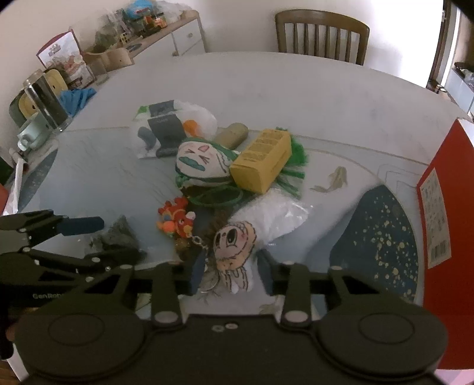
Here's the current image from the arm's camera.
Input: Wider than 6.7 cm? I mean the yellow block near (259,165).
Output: Nope.
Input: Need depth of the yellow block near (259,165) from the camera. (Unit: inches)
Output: Roughly 7.6 in.
